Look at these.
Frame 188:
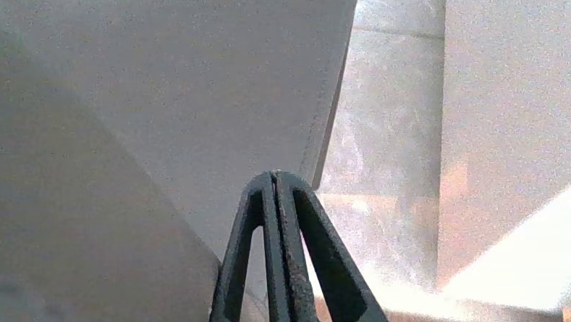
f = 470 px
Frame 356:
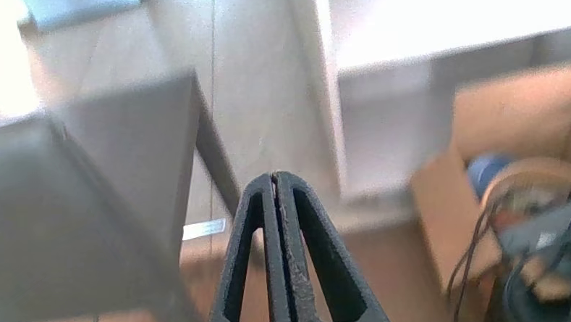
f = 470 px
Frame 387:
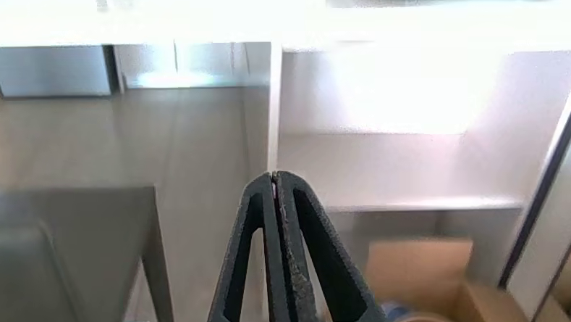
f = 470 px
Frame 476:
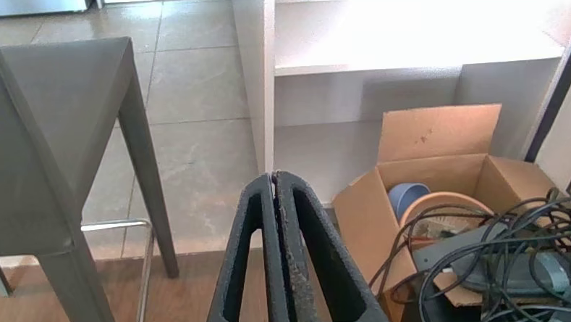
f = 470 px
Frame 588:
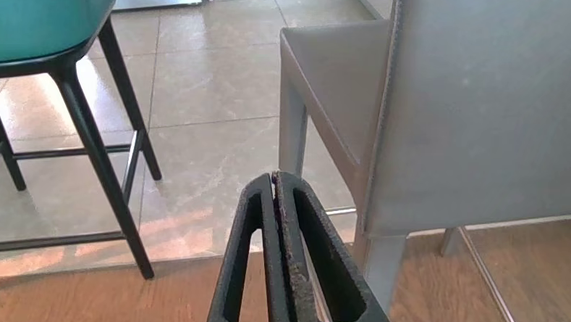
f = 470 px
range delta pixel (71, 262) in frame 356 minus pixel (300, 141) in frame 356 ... -103.7 centimeters
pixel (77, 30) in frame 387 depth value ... 74.7 centimeters
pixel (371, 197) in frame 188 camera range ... 87.6 centimeters
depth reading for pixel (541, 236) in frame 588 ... 119.3 centimeters
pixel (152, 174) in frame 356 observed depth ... 59.9 centimeters
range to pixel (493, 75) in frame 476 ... 117.0 centimeters
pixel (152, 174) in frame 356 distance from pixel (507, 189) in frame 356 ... 71.9 centimeters
